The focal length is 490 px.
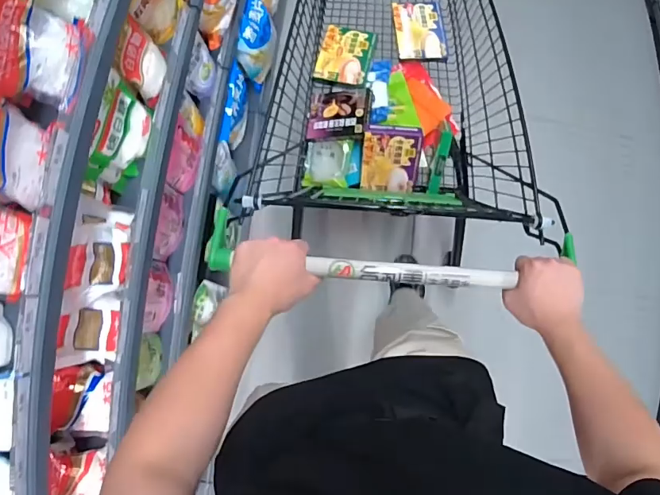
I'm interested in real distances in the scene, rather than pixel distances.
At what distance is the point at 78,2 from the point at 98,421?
721mm

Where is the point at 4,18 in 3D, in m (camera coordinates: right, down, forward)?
(-0.407, -0.290, 0.462)

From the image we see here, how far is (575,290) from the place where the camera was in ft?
1.93

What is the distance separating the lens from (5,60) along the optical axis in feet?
1.55

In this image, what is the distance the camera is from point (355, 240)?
5.124 ft

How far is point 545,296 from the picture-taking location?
1.924 feet

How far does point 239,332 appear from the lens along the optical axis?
0.54 m

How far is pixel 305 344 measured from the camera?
5.185 ft

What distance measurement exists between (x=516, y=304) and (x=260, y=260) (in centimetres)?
34.5

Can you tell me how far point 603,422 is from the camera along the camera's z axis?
0.44 m

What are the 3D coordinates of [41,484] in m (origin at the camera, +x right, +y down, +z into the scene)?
(-0.405, 0.348, 0.547)

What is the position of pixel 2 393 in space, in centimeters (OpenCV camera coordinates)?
(-42.8, 19.8, 51.6)

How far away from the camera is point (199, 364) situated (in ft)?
1.62

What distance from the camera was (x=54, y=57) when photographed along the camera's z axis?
534 mm
